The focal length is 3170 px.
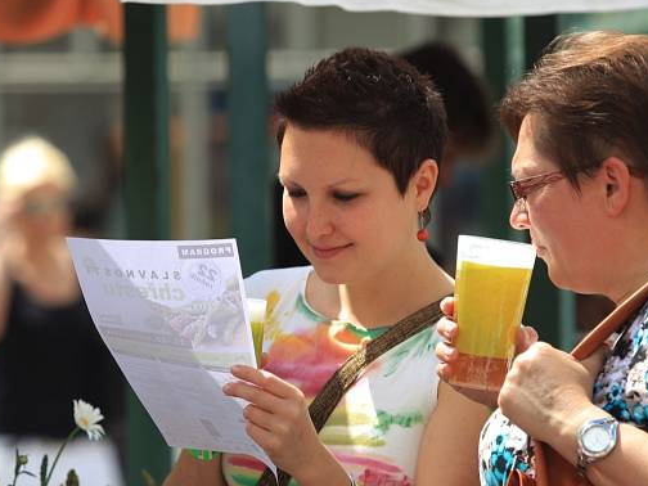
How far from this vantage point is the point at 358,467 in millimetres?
5208

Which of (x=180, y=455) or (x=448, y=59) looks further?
(x=448, y=59)

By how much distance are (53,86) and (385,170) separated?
1780 cm

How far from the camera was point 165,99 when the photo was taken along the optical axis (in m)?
8.08

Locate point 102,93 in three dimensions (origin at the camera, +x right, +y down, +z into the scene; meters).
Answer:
(-1.61, -1.09, 23.04)

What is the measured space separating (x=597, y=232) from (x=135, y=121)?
355cm

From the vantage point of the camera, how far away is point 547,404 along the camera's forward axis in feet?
14.1

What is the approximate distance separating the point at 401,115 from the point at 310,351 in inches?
17.5

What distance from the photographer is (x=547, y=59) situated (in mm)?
4938

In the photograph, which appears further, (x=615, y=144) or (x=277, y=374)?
(x=277, y=374)

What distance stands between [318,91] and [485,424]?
66 cm

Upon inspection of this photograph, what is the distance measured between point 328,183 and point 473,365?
650 millimetres

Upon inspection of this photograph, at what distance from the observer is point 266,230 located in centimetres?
768

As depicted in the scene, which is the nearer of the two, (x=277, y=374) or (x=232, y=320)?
(x=232, y=320)

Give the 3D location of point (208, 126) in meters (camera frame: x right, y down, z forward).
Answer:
(-0.81, -0.82, 22.23)

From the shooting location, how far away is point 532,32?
821 centimetres

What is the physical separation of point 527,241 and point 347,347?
158 inches

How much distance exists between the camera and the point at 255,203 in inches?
302

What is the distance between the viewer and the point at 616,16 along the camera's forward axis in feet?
36.1

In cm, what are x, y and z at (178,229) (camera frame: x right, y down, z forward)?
(-79, -7, 1714)

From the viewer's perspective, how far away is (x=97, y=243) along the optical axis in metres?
4.84

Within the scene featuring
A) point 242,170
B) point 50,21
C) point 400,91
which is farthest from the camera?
point 50,21

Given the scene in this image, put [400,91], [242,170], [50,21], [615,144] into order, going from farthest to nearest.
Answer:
[50,21] > [242,170] > [400,91] > [615,144]
